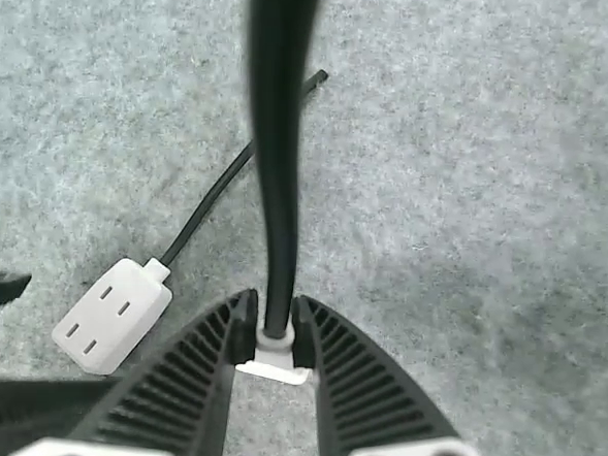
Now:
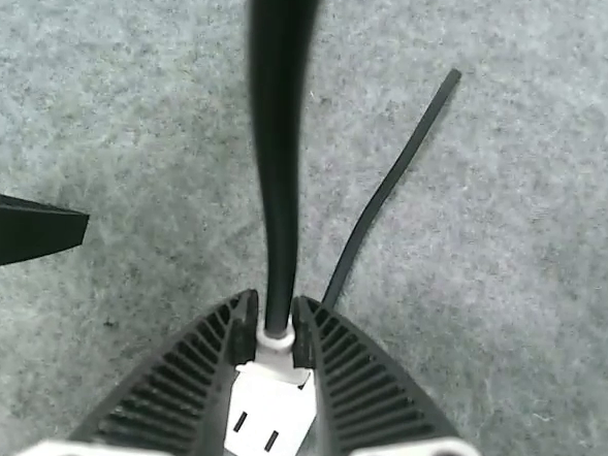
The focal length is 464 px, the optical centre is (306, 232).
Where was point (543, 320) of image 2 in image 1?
[406, 177]
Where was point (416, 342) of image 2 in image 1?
[315, 223]
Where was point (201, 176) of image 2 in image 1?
[123, 152]
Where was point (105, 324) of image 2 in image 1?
[82, 283]
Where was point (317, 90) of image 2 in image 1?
[196, 55]
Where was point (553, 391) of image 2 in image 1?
[424, 226]
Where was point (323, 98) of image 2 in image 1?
[202, 61]
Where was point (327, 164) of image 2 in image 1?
[218, 111]
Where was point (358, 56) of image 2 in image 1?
[221, 16]
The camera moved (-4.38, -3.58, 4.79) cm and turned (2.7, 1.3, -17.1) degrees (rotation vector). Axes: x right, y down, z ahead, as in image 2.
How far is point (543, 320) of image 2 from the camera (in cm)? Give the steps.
Same point in image 1: (406, 177)
Lens distortion: small
Corrected for the turn = (406, 177) rotated by (-2.7, -1.3, 17.1) degrees = (403, 229)
Shift in x = 403 - 543 = -140 px
Pixels from centre = 403 - 306 = 97 px
Depth = (focal length * move right - pixels from centre * move ahead) / shift = (464 * (-4.38) - 97 * 4.79) / (-140) = (-2032.32 - 464.63) / (-140) = -2496.95 / (-140) = 17.8 cm
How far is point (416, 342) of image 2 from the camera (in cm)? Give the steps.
Same point in image 1: (315, 223)
Lens distortion: small
Corrected for the turn = (315, 223) rotated by (-2.7, -1.3, 17.1) degrees = (304, 246)
Shift in x = 304 - 416 = -112 px
Pixels from centre = 304 - 306 = -2 px
Depth = (focal length * move right - pixels from centre * move ahead) / shift = (464 * (-4.38) - (-2) * 4.79) / (-112) = (-2032.32 - (-9.58)) / (-112) = -2022.74 / (-112) = 18.1 cm
